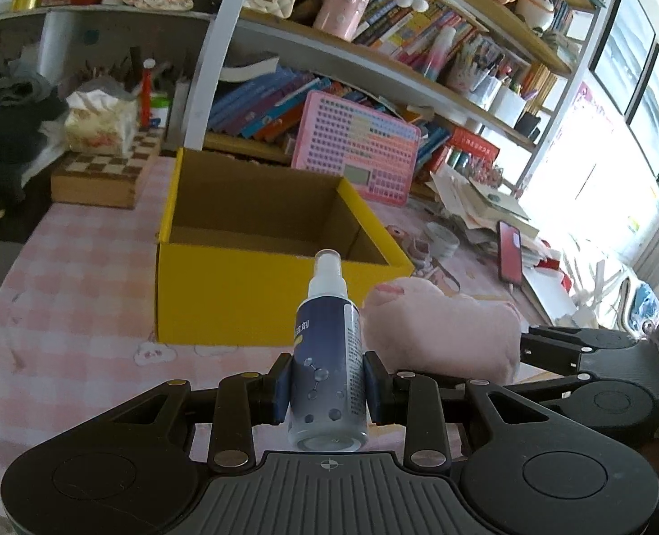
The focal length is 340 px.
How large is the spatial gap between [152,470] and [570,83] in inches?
46.85

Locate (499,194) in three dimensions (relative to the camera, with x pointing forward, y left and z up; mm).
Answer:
(848, -477, 208)

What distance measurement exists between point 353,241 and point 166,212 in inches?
9.48

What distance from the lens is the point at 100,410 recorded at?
209 millimetres

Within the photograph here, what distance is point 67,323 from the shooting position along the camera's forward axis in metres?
0.253

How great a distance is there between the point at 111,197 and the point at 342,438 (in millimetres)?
469

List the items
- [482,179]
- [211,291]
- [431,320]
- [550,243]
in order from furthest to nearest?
[550,243] → [482,179] → [211,291] → [431,320]

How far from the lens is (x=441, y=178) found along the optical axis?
0.881 m

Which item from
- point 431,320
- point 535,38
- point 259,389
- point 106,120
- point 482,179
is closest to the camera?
point 259,389

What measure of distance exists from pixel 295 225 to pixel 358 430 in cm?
42.5

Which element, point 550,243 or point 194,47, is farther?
point 550,243

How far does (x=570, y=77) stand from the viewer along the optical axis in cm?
71.6

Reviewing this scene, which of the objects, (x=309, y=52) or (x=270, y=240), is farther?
(x=309, y=52)

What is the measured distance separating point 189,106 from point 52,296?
469mm

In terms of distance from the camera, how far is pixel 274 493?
49mm

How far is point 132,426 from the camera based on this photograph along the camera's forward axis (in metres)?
0.063

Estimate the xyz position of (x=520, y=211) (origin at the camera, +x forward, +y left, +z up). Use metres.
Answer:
(0.813, -0.523, 0.157)

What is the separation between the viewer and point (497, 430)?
0.210 feet

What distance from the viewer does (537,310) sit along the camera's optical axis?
0.665m

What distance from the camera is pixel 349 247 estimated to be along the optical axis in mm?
437

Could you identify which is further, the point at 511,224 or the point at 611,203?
the point at 611,203

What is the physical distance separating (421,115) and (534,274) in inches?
20.77

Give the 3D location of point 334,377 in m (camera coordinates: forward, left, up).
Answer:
(0.121, -0.002, -0.041)
